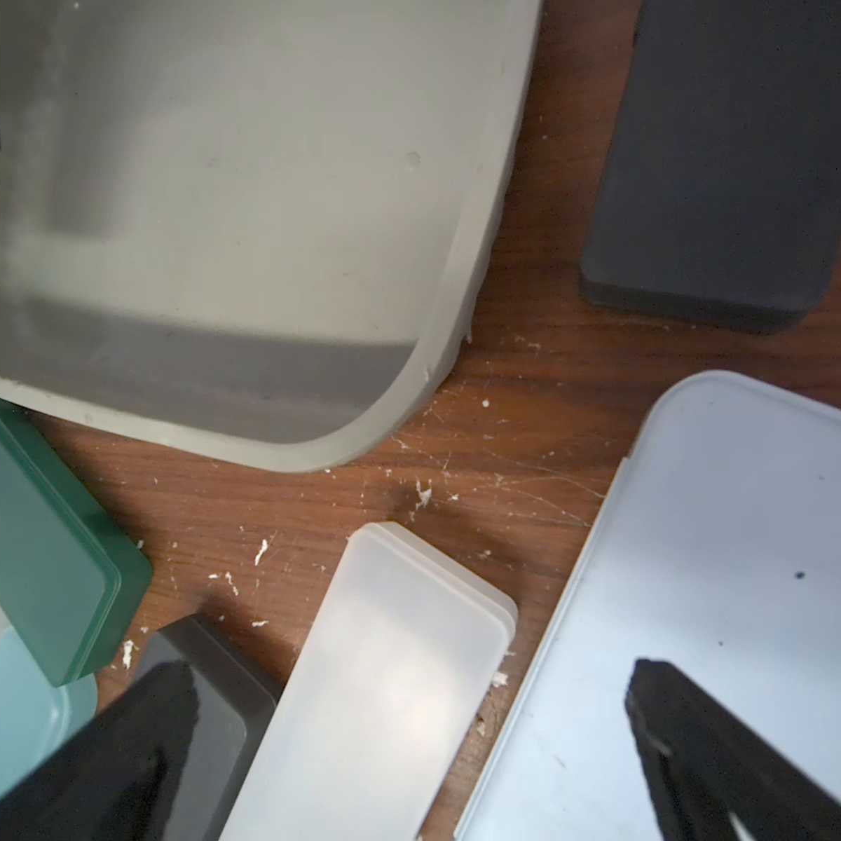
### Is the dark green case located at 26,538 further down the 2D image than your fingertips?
No.

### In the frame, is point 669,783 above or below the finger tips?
In the frame, point 669,783 is below the finger tips.

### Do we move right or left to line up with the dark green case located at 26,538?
That's left.

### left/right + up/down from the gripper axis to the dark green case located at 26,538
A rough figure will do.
Shift 20 centimeters to the left and 8 centimeters down.

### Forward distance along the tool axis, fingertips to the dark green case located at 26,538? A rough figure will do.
Roughly 14 centimeters.

